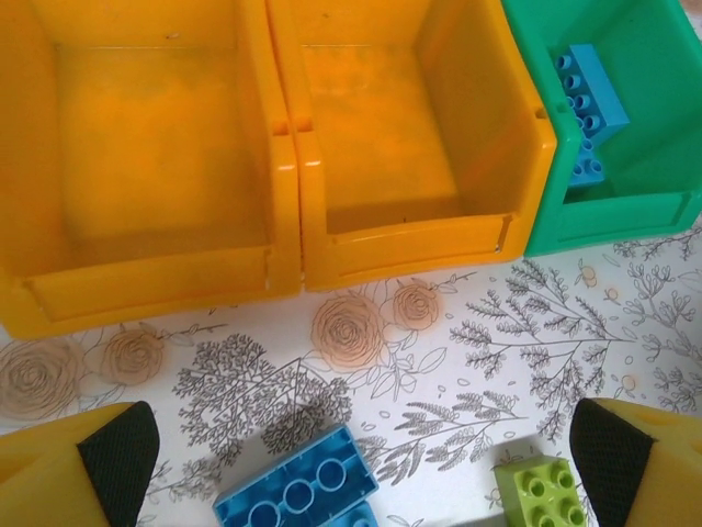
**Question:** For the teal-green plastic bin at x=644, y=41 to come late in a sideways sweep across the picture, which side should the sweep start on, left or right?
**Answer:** Left.

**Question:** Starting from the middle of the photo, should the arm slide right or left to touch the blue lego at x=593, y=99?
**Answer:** Right.

